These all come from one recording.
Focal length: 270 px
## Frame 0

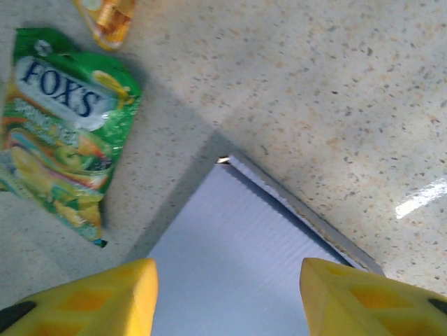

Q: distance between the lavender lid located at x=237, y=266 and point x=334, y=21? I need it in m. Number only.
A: 0.168
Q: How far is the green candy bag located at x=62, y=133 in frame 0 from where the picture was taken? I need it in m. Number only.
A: 0.203
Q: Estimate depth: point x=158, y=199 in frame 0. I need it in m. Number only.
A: 0.235
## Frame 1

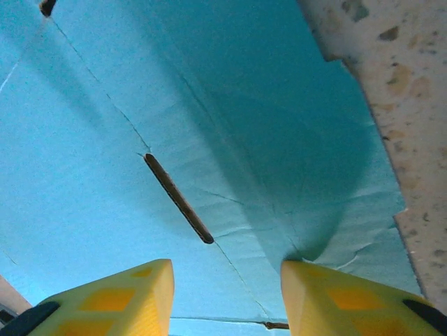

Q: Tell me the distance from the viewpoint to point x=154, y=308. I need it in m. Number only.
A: 0.071
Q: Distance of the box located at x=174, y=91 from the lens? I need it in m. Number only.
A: 0.073
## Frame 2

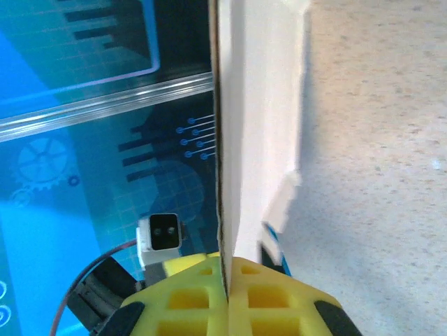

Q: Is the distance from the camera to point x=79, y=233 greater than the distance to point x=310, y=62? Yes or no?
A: yes
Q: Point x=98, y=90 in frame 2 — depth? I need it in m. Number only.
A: 0.694
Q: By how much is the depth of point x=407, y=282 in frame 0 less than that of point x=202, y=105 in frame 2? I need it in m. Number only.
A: 0.606
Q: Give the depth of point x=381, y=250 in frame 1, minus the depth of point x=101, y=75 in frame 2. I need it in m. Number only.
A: -0.577
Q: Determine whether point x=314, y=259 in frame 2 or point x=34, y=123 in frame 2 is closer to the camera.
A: point x=314, y=259 in frame 2
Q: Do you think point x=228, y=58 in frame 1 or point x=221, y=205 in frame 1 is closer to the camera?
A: point x=228, y=58 in frame 1
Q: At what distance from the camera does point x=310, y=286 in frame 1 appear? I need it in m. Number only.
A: 0.070
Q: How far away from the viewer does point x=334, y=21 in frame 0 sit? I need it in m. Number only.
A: 0.160
